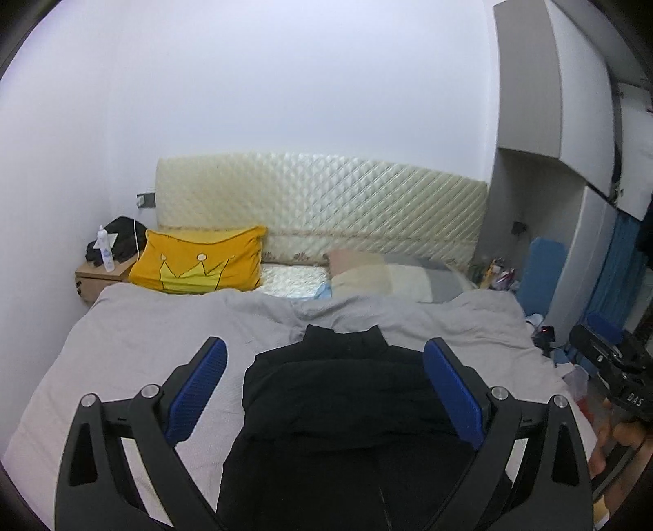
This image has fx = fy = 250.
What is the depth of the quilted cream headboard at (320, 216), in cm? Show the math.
Physical size: about 50.7 cm
Endpoints: (317, 264), (324, 155)
Size in the image = sqrt((324 - 317)^2 + (264 - 155)^2) = 109 px
Distance from the camera = focal length * physical size / size in the image = 250 * 50.7 / 109 = 116.3 cm
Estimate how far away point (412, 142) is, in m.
1.064
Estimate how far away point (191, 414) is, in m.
0.073
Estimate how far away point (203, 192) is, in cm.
102.4
